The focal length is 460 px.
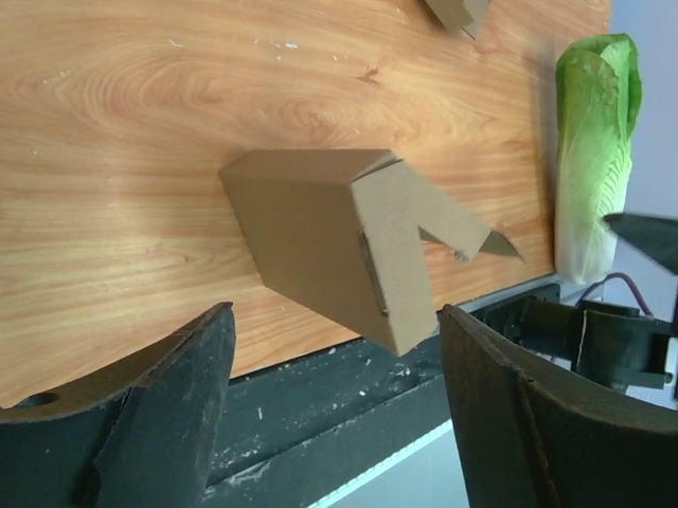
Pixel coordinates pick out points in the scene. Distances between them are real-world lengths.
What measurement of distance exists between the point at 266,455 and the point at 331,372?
7.5 centimetres

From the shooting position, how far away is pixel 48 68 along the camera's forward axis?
0.208m

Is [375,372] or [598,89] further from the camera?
[598,89]

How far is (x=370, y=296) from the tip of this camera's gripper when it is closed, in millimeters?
49

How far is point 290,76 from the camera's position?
0.298m

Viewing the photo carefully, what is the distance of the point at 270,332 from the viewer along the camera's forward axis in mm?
310

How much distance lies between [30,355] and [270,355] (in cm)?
14.0

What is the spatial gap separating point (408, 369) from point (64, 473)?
1.246 ft

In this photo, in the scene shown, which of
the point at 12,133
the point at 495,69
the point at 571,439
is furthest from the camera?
the point at 495,69

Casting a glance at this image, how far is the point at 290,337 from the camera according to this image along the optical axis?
1.055 feet

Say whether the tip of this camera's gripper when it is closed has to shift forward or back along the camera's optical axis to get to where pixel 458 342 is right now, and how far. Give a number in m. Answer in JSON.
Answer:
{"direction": "back", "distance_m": 0.022}

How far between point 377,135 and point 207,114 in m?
0.144

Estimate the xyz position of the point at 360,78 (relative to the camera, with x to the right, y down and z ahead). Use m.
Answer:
(0.016, -0.130, 0.341)

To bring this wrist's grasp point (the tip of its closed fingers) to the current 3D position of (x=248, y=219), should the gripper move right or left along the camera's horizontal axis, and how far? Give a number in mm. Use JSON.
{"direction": "left", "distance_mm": 52}

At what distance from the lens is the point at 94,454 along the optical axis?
2.52 inches

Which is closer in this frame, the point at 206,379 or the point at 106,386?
the point at 106,386

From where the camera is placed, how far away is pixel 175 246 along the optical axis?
0.848ft

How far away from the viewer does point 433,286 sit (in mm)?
433

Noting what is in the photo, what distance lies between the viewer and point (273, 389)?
0.315 metres

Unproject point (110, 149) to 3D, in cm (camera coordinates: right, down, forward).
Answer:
(-11.5, -5.3, 23.0)

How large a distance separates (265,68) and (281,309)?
0.156m

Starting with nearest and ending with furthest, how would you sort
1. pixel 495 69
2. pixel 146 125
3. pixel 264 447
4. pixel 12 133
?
pixel 12 133
pixel 146 125
pixel 264 447
pixel 495 69

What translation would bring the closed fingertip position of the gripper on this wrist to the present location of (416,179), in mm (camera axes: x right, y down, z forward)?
(32, -49, 37)

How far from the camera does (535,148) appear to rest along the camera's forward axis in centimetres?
54.3

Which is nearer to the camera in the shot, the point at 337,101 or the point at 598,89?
the point at 337,101

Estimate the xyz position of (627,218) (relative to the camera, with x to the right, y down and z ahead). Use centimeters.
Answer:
(14.9, -1.8, 23.4)

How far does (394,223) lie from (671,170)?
0.688 m
